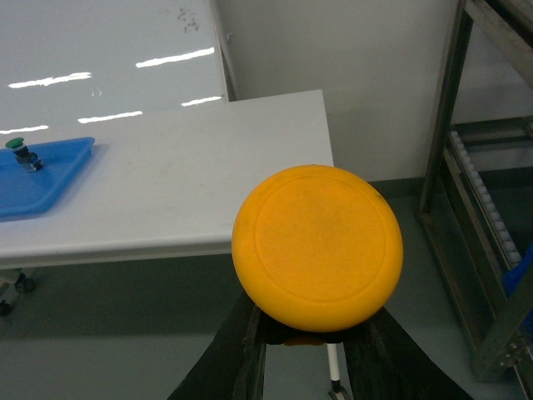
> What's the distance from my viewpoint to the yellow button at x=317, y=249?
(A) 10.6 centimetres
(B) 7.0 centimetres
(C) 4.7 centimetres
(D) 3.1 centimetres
B
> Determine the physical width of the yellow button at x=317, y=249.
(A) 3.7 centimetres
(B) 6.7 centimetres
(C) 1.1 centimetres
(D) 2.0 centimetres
A
